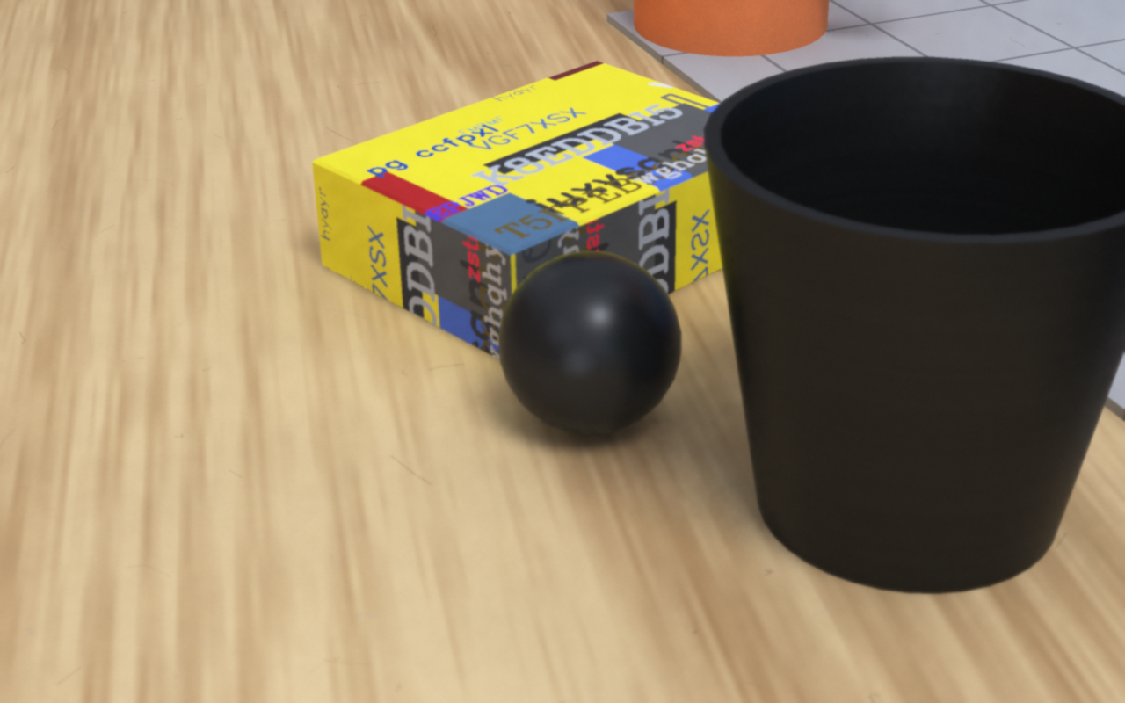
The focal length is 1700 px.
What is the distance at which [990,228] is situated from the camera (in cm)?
34.0

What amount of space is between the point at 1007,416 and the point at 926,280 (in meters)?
0.033

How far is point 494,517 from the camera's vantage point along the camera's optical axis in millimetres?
337

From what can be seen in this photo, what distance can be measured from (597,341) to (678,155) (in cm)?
9.3

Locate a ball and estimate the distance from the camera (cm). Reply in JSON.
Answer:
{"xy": [590, 343], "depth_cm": 33.8}

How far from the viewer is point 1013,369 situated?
0.919 ft

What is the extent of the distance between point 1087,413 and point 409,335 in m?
0.165

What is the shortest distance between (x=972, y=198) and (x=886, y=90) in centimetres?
2.8

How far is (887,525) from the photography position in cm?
30.4

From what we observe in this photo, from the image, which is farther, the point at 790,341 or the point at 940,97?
the point at 940,97

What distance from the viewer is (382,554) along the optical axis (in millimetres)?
326

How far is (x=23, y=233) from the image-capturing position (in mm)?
454

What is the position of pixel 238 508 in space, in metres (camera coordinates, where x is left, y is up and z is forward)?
(0.065, -0.031, 0.341)

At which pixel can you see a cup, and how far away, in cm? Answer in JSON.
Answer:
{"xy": [917, 338], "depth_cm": 27.7}

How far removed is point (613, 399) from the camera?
13.49 inches

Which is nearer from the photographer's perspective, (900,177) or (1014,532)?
(1014,532)

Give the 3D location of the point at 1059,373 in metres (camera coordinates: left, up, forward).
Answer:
(-0.083, -0.004, 0.284)

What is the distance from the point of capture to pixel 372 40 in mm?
583

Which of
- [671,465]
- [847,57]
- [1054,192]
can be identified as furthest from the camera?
[847,57]
